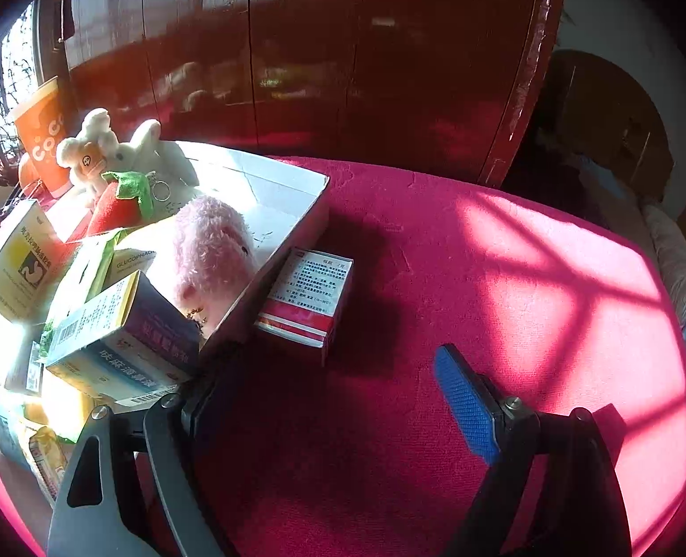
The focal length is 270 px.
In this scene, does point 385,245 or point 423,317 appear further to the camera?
point 385,245

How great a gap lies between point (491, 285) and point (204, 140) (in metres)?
0.310

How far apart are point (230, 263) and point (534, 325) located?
189 mm

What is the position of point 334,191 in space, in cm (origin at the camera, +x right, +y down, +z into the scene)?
(-0.7, -7.2, 21.8)

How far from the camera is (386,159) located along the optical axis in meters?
0.247

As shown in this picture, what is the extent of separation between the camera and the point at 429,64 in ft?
0.538

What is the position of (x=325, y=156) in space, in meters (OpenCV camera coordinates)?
(-0.017, -0.122, 0.253)

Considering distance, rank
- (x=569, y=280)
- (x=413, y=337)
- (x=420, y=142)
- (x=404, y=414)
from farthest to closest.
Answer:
1. (x=420, y=142)
2. (x=569, y=280)
3. (x=413, y=337)
4. (x=404, y=414)

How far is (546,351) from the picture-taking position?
141 mm

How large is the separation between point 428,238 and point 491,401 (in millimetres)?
139

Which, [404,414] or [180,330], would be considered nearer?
[180,330]

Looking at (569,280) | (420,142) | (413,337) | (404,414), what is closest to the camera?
(404,414)

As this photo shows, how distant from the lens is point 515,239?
201 millimetres

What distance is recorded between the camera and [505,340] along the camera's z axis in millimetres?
146

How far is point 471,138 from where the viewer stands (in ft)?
0.692

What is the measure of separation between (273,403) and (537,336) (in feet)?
0.556

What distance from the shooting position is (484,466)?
10.2cm

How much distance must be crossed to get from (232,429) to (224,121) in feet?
0.888

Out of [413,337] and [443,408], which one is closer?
[443,408]

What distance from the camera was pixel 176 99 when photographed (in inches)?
7.92

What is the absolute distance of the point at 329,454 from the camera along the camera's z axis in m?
0.107

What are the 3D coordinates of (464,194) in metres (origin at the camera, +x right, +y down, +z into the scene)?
(0.116, -0.080, 0.231)

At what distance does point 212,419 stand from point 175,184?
230mm
